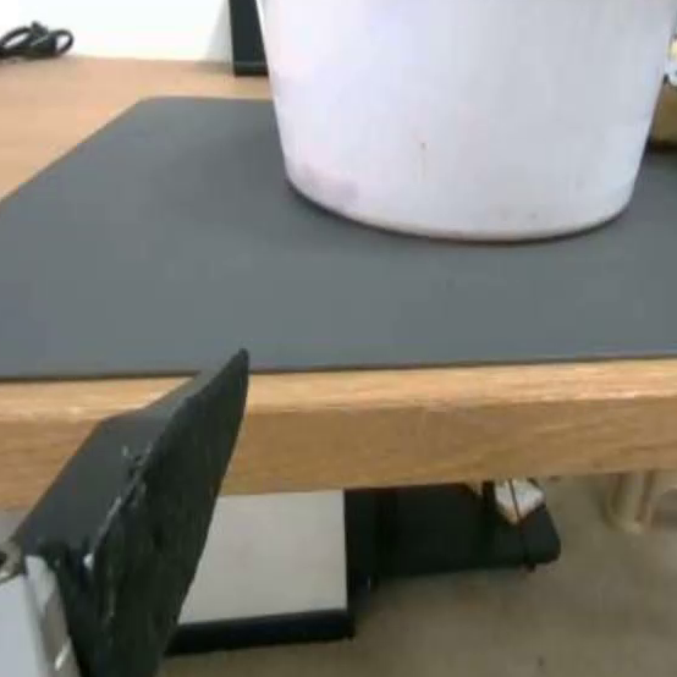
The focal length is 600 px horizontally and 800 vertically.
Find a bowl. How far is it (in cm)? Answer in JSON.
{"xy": [466, 82], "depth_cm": 24.2}
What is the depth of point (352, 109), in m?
0.258
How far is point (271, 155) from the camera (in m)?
0.390
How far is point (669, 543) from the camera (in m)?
1.364
